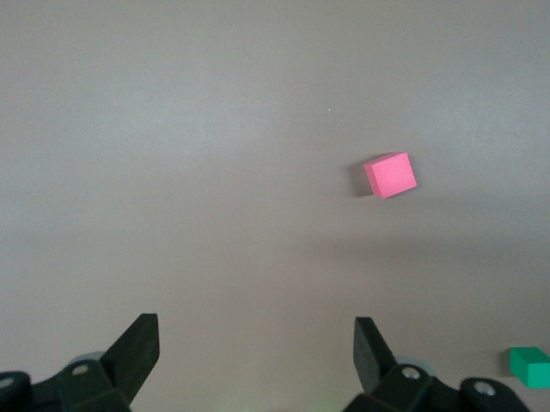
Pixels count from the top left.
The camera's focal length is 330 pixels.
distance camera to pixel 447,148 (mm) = 586
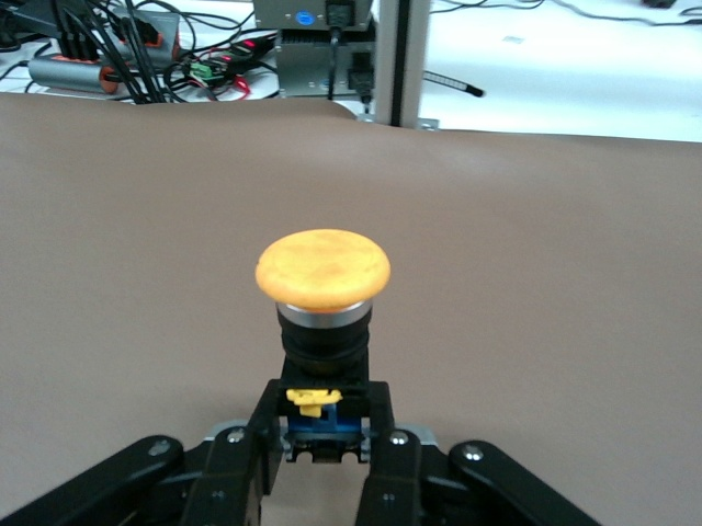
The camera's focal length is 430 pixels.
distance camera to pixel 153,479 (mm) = 101
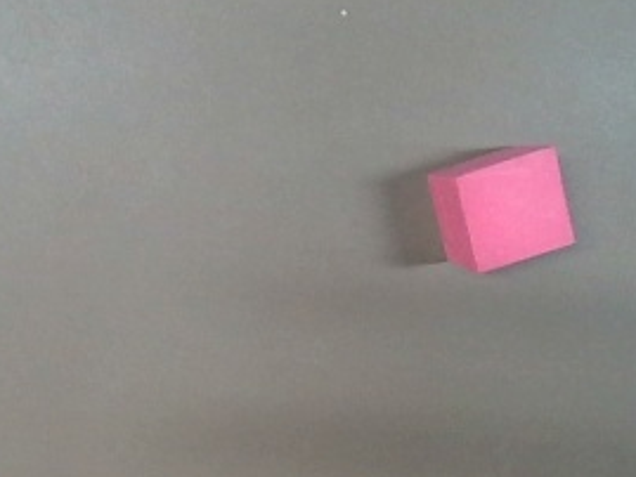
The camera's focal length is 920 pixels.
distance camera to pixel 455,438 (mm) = 634
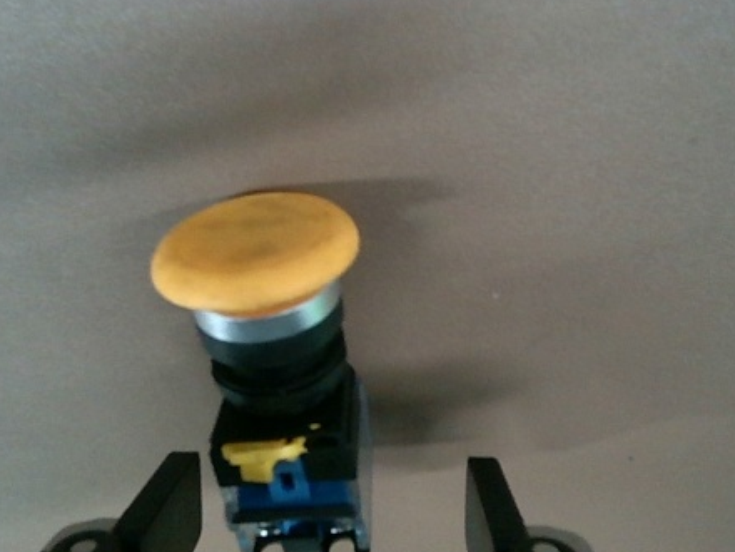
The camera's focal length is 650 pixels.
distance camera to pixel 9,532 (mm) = 196
